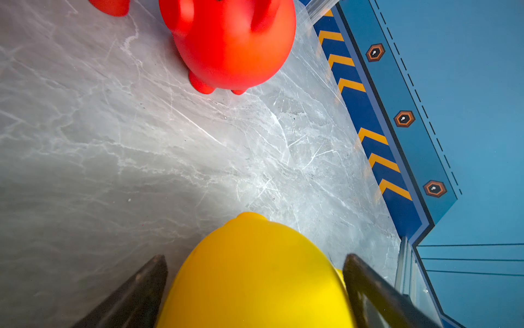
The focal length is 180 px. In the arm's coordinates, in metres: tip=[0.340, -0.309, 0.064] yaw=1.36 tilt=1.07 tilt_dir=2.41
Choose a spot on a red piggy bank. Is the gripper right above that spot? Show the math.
Red piggy bank: at (233, 37)
Where the gripper would land: (256, 265)
Error right in the image ~ -0.026 m
Error up in the image ~ 0.130 m
Image right, in the arm's axes = (cos(yaw), sin(yaw)) = (cos(1.36), sin(1.36)) = (0.209, 0.978)
Image up, in the arm's axes = (-sin(yaw), cos(yaw)) = (-0.978, 0.209)
Move = error right * image right + error up * image up = -0.026 * (0.209, 0.978) + 0.130 * (-0.978, 0.209) = (-0.133, 0.002) m
New position = tip + move = (0.340, -0.309) + (-0.133, 0.002) = (0.207, -0.307) m
Distance to move = sqrt((-0.133)**2 + 0.002**2) = 0.133 m
Lined up (within 0.02 m)? 0.133 >= 0.02, so no
